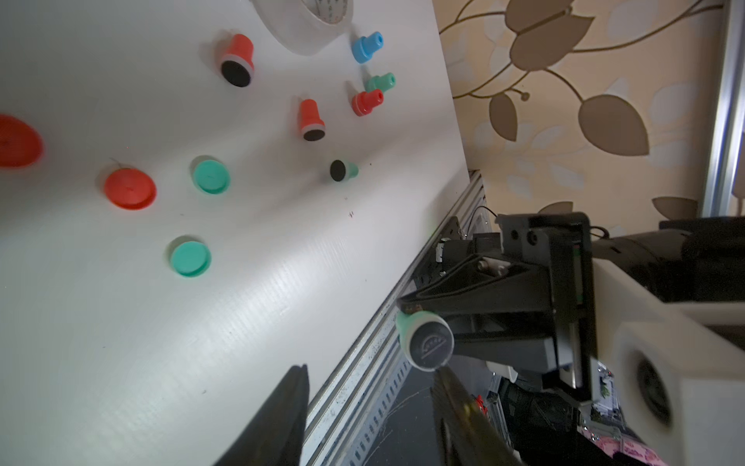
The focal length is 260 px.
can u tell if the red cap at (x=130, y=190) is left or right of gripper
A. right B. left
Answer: B
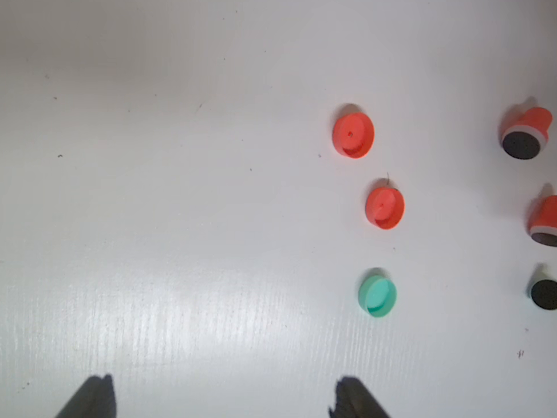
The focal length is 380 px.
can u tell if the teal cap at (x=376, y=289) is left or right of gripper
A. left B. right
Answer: B
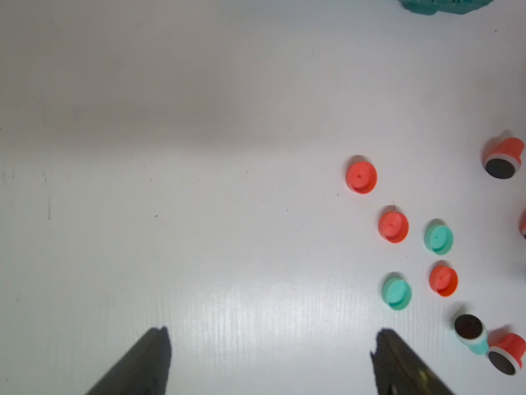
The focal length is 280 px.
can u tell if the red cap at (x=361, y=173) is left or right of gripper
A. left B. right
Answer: B
